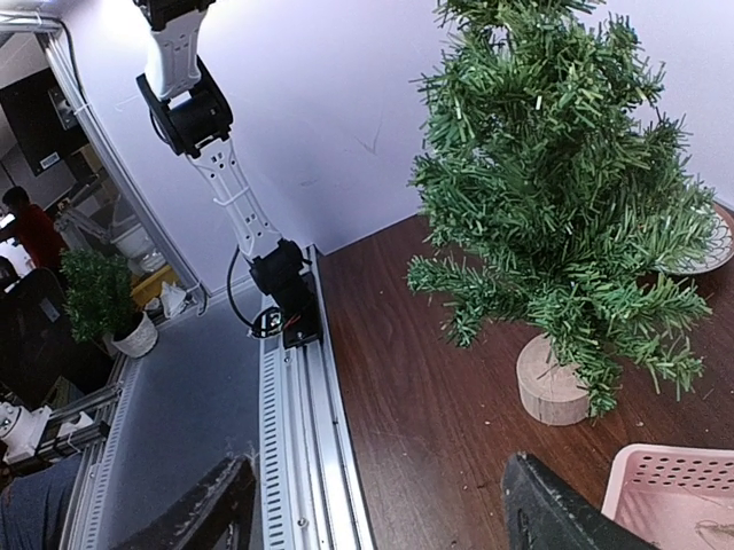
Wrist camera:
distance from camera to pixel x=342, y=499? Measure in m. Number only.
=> 0.380
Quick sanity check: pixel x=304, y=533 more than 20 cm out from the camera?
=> yes
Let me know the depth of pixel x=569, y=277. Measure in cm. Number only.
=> 24.6
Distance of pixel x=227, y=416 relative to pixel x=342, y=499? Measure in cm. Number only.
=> 25.1
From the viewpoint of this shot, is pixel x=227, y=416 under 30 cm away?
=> no
